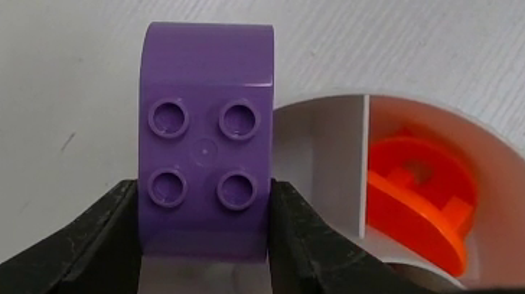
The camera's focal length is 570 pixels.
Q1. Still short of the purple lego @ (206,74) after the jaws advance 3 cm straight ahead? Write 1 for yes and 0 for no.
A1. 0

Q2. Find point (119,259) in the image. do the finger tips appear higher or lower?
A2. higher

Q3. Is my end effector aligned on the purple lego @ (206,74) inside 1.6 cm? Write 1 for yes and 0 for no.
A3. 0

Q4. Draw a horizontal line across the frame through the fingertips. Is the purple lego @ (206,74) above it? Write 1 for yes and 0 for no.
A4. 1

